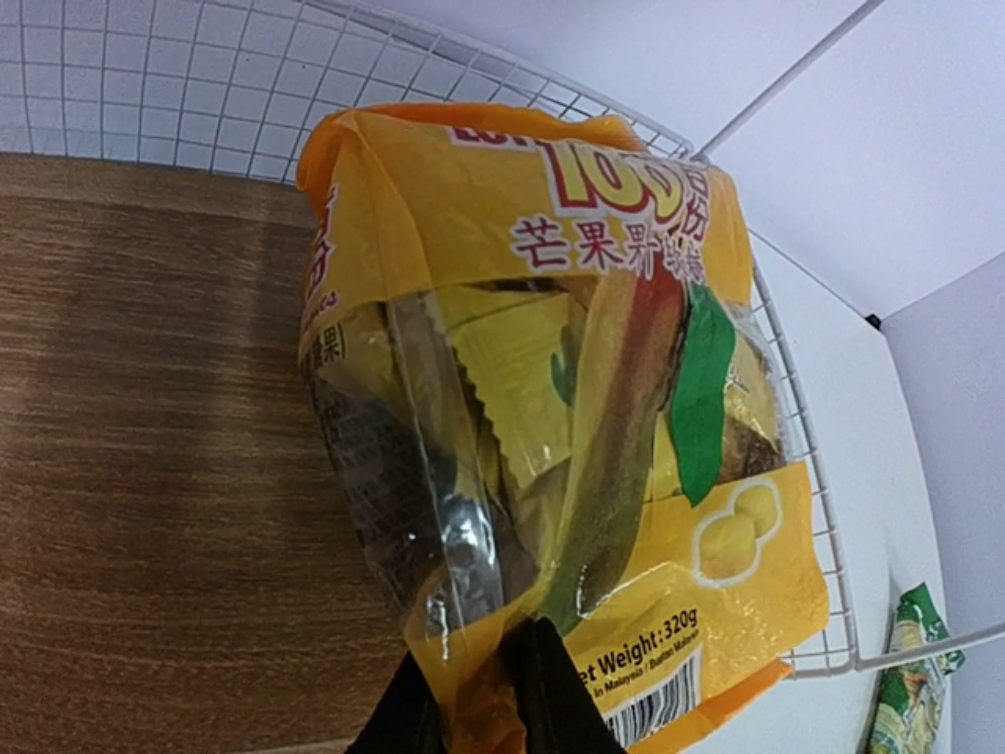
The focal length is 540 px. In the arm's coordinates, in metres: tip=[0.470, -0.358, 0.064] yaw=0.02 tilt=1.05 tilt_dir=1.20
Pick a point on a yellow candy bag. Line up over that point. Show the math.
Yellow candy bag: at (550, 393)
Spot straight below the gripper: (389, 637)
Error right in the image ≈ -0.005 m, after correcting for the viewing angle (in raw pixels, the point is right of the landing spot)
Error up in the image ≈ 0.041 m
Image right, in the arm's axes = (cos(yaw), sin(yaw)) = (cos(0.02), sin(0.02)) = (1.000, 0.020)
Image up, in the arm's axes = (-sin(yaw), cos(yaw)) = (-0.020, 1.000)
Move = error right × image right + error up × image up = -0.005 × (1.000, 0.020) + 0.041 × (-0.020, 1.000) = (-0.006, 0.041) m
Target = tip + move = (0.470, -0.358) + (-0.006, 0.041) = (0.464, -0.317) m
Distance to move = √((-0.006)² + 0.041²) = 0.041 m
Already lined up (within 0.02 m)? 0.041 ≥ 0.02, so no
